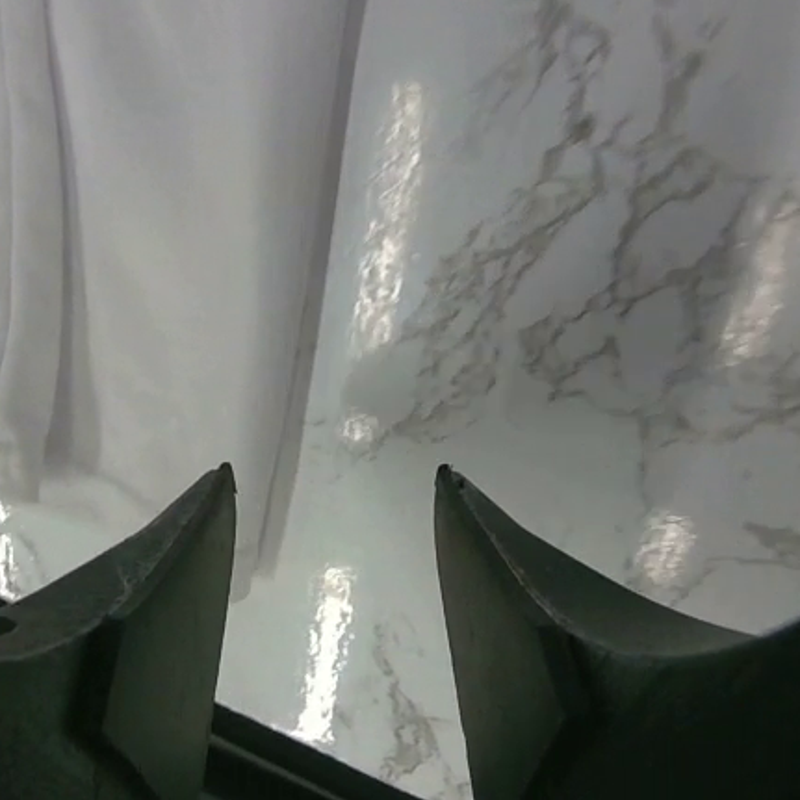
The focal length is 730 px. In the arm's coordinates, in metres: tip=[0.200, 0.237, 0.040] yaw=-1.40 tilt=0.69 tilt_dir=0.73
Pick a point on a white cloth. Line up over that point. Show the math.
White cloth: at (39, 160)
Going straight down, the gripper lands at: (382, 441)
Offset right in the picture: about -0.094 m
Offset up in the picture: about 0.065 m
Picture right, in the arm's axes = (cos(yaw), sin(yaw)) = (cos(-1.40), sin(-1.40)) = (0.170, -0.985)
Picture up, in the arm's axes = (-sin(yaw), cos(yaw)) = (0.985, 0.170)
Move = offset right * picture right + offset up * picture up = -0.094 * (0.170, -0.985) + 0.065 * (0.985, 0.170) = (0.048, 0.104) m
New position = tip + move = (0.200, 0.237) + (0.048, 0.104) = (0.248, 0.341) m
Distance to move = sqrt(0.048^2 + 0.104^2) = 0.115 m
Already lined up (within 0.02 m)? 0.115 >= 0.02, so no
